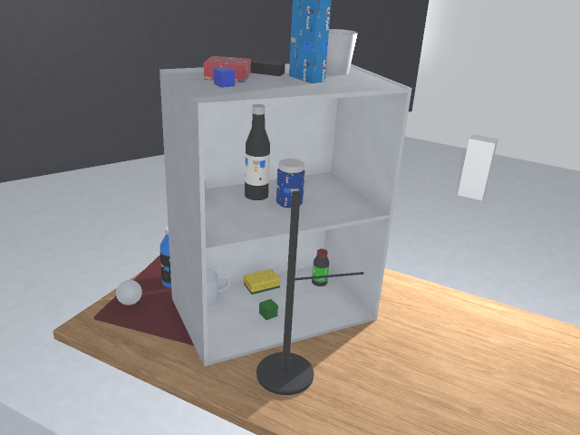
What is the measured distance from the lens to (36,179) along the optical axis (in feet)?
14.396

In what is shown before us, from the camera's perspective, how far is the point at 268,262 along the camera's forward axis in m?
1.605

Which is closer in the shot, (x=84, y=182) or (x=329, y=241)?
(x=329, y=241)

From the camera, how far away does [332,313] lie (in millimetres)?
1479

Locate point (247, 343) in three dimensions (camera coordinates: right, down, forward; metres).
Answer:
(-0.104, 0.308, 1.352)

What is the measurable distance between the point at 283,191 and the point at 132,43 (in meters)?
3.656

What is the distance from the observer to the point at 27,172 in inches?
172.87

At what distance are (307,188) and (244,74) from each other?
15.61 inches

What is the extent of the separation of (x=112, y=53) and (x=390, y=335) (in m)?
3.792

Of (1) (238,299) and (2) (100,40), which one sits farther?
(2) (100,40)

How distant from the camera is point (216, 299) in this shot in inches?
58.48

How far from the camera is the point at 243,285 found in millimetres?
1576

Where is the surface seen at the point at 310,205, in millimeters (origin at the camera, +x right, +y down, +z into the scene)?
(50, -30, 1358)

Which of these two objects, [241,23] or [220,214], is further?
[241,23]

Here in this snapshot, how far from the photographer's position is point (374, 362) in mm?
1325

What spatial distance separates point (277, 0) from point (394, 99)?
166.69 inches

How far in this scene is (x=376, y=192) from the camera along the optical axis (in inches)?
53.89
